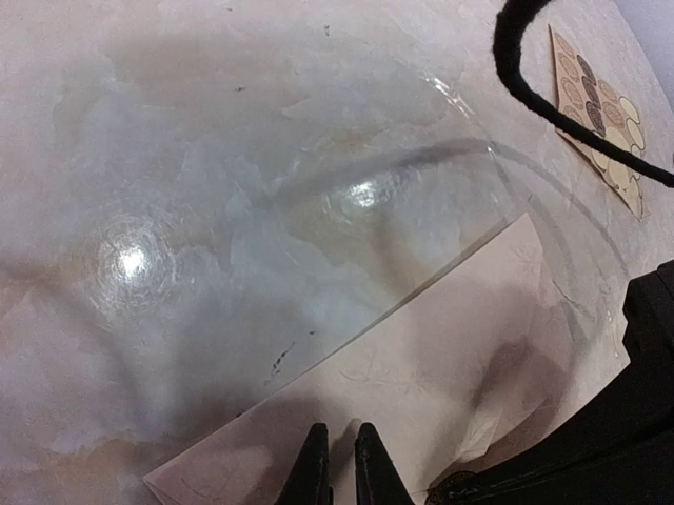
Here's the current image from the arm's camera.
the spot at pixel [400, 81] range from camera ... 13.2 centimeters
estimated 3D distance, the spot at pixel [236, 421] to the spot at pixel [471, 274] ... 9.2 centimeters
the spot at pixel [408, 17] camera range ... 14.2 centimeters
